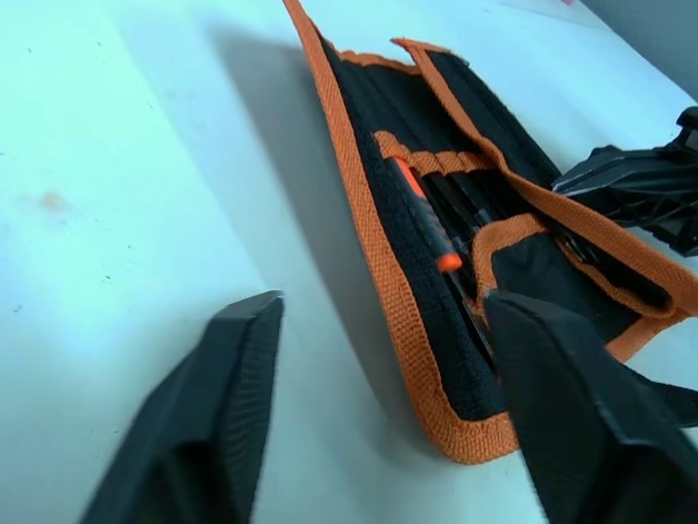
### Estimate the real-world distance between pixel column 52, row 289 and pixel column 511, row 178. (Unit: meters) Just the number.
0.162

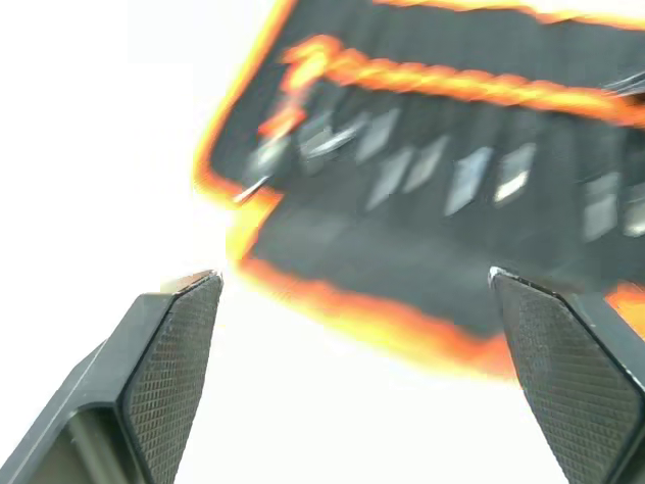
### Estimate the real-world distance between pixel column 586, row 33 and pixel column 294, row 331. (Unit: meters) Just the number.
0.212

